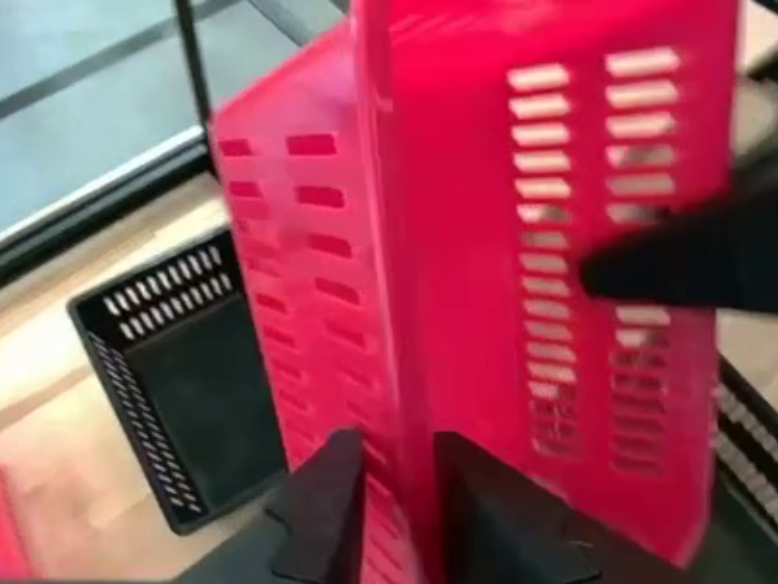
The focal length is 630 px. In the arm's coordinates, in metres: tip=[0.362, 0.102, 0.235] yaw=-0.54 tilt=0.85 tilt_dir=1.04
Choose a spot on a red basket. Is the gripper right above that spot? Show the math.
Red basket: pixel (397, 434)
Spot straight below the gripper: (408, 461)
Gap right in the image ≈ -0.003 m
Gap up in the image ≈ -0.003 m
Image right, in the arm's axes = (cos(yaw), sin(yaw)) = (cos(-0.54), sin(-0.54)) = (0.858, -0.514)
Image up, in the arm's axes = (-sin(yaw), cos(yaw)) = (0.514, 0.858)
Move = gap right × image right + gap up × image up = -0.003 × (0.858, -0.514) + (-0.003) × (0.514, 0.858) = (-0.004, -0.001) m
Target = tip + move = (0.362, 0.102) + (-0.004, -0.001) = (0.358, 0.101) m
Length of the move = √((-0.004)² + (-0.001)²) = 0.004 m
Lined up (within 0.02 m)? 0.004 < 0.02, so yes
